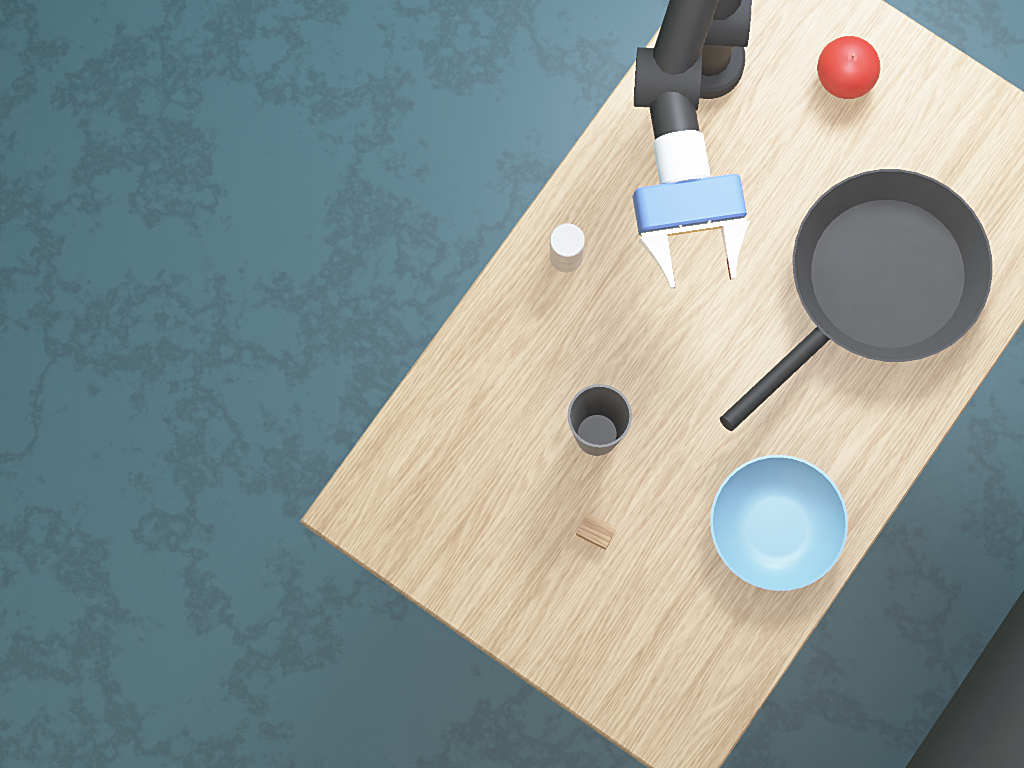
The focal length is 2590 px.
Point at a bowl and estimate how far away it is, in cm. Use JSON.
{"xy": [779, 522], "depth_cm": 308.0}
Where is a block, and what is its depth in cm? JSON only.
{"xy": [596, 531], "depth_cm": 306.6}
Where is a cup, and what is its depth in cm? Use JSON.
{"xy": [599, 418], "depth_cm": 310.8}
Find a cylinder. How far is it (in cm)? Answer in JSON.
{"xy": [566, 247], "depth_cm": 308.0}
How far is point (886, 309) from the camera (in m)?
3.135
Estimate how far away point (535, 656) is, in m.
3.051
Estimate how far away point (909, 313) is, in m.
3.134
